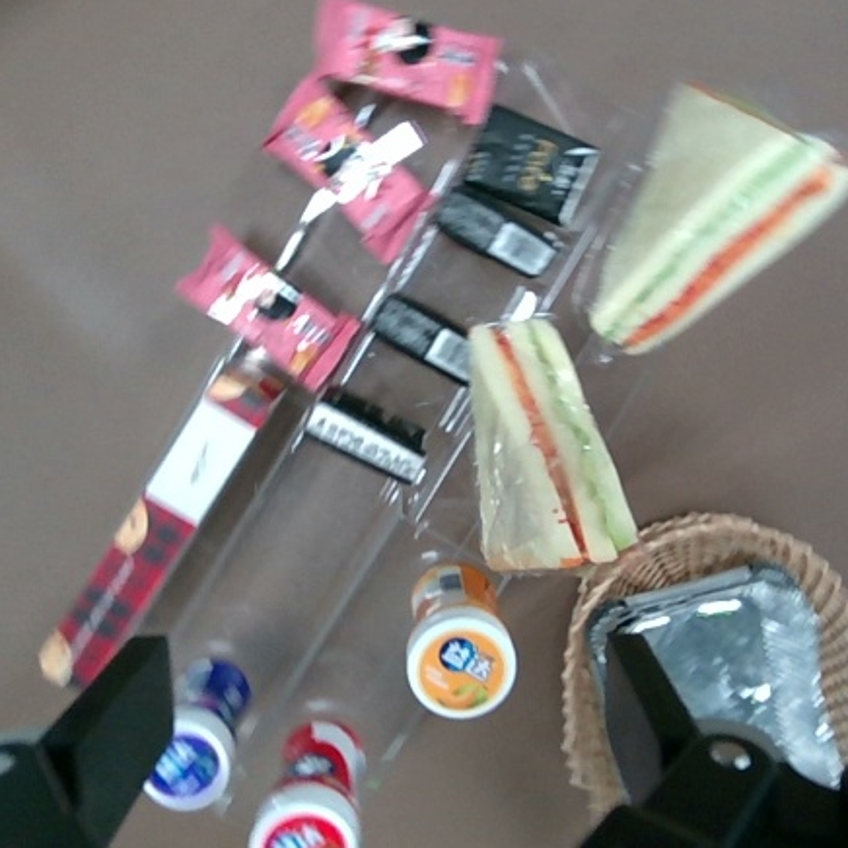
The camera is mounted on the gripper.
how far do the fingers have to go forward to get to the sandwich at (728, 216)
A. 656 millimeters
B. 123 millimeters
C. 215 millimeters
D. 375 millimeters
C

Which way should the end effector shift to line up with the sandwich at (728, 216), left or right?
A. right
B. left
A

